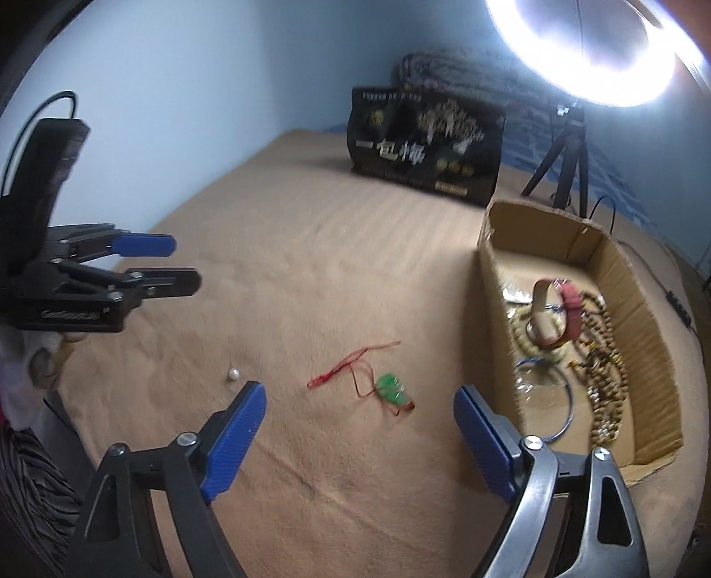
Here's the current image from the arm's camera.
**Question:** Please report the distance between the lens and the tripod located at (565, 147).
**Answer:** 232 millimeters.

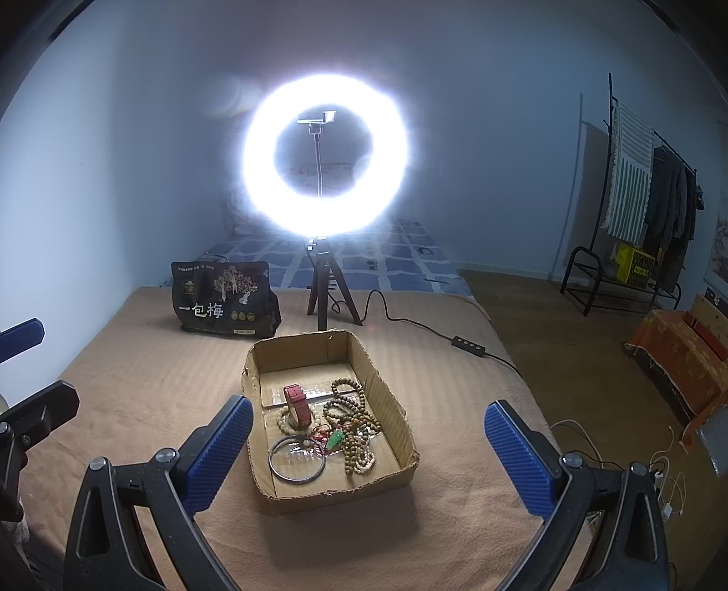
**Question:** Please report the distance between the lens and pixel (234, 189).
**Answer:** 1065 millimeters.

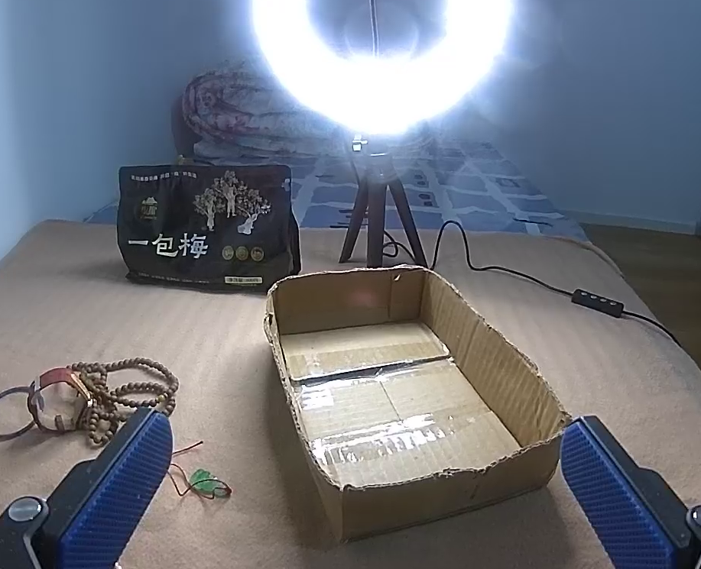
**Question:** Please report the distance between the lens and the cardboard box located at (512, 355).
**Answer:** 357 millimeters.

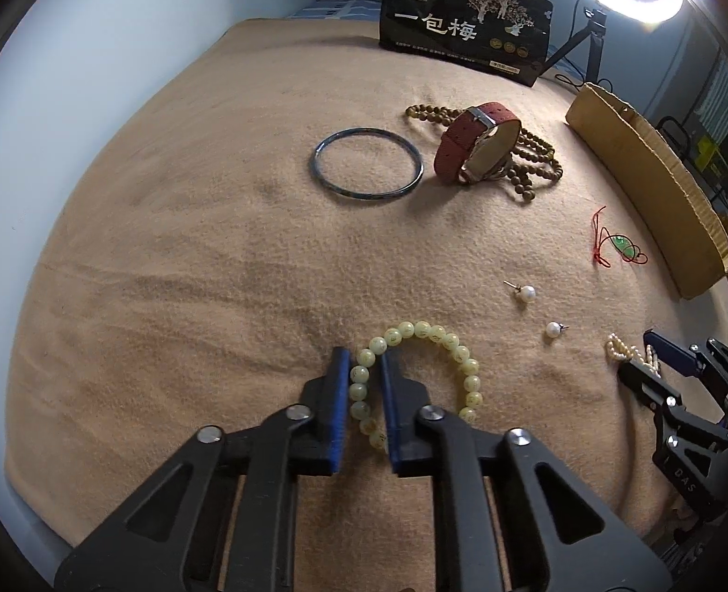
**Question:** Please report the distance between the lens and pixel (323, 397).
**Answer:** 89 millimeters.

